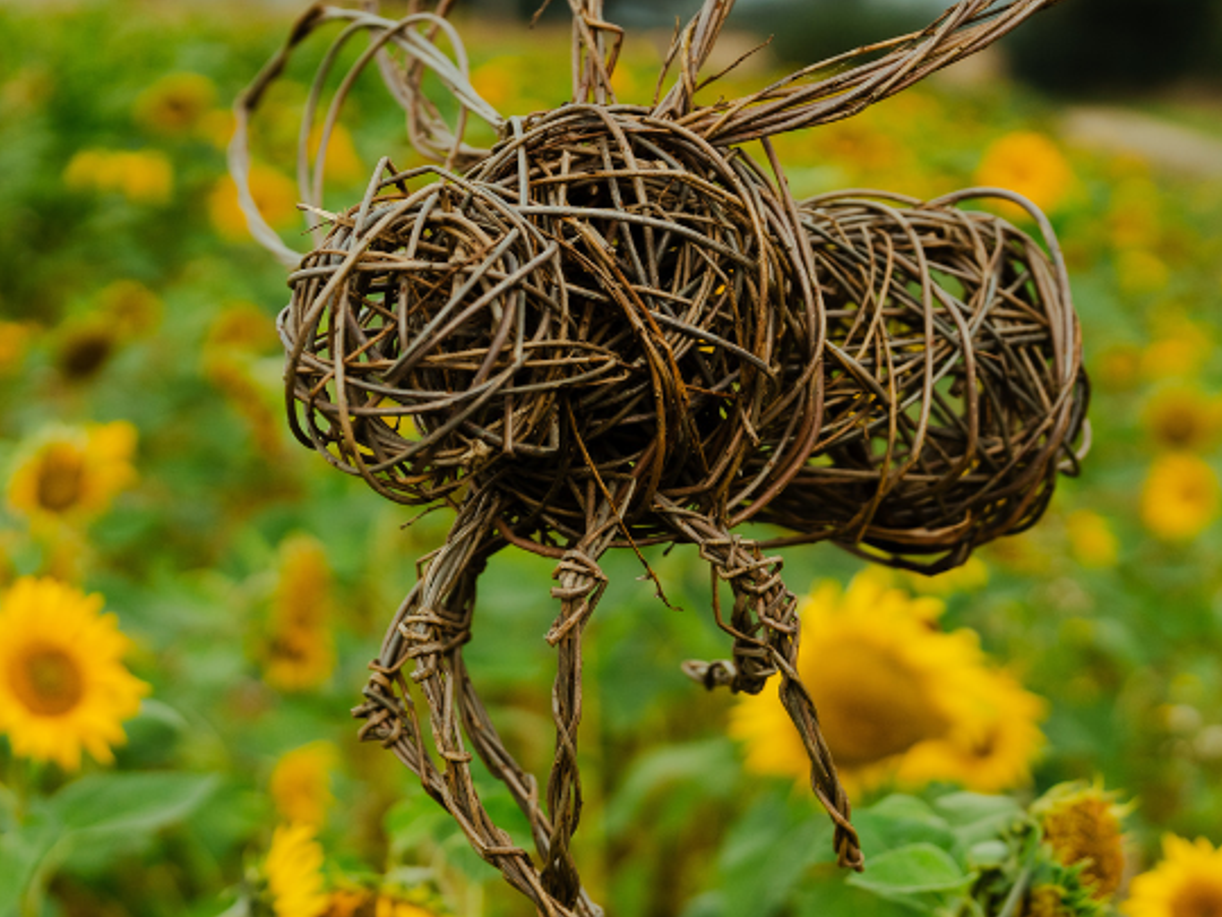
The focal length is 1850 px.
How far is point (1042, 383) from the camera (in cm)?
116.6
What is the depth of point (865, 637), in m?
1.718
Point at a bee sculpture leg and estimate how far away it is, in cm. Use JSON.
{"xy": [467, 716], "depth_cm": 101.8}
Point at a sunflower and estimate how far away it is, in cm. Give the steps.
Location: (863, 682)
Opposite edges: (752, 768), (940, 612)
Apparent span = √((940 − 752)² + (768 − 612)²) = 244 px
True span ≈ 22.6 cm
Distance = focal length × true span / apparent span = 1850 × 22.6 / 244 = 171.4 cm
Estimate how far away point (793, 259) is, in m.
1.036
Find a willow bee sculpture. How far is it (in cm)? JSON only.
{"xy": [675, 304], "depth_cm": 101.2}
